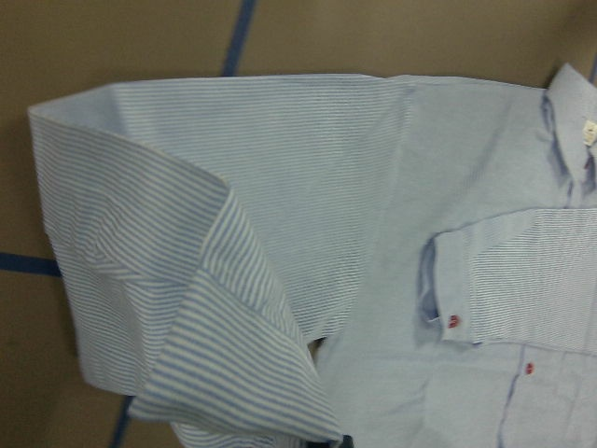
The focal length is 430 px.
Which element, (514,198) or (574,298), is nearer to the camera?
(514,198)

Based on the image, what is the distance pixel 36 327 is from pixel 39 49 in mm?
152

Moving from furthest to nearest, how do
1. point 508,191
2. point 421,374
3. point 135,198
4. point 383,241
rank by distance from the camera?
1. point 508,191
2. point 421,374
3. point 383,241
4. point 135,198

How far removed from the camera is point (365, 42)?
321mm

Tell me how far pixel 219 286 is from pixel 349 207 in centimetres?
19.2

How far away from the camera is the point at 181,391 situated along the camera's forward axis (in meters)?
0.126

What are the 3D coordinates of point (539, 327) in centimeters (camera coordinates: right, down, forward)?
(24.3, 10.1, 43.7)

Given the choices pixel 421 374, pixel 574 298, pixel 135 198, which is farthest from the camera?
pixel 574 298

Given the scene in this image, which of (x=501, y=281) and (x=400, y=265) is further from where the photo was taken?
(x=501, y=281)

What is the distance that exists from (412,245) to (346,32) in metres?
0.172

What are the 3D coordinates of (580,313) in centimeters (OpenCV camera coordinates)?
(30.4, 9.3, 46.7)

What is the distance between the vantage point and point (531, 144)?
1.330ft

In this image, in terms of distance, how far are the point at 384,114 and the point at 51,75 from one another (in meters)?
0.219

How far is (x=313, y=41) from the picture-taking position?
0.992 ft

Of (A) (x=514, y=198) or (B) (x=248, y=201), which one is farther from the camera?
(A) (x=514, y=198)

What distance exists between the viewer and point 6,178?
0.760ft

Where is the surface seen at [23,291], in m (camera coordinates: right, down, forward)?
(-0.151, 0.036, 0.238)

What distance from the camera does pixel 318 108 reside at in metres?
0.300

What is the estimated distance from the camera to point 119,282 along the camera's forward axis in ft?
0.717

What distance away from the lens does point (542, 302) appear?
434 mm

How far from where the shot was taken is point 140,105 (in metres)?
0.248

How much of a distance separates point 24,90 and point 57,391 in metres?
0.170

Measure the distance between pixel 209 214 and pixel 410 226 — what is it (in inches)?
8.09
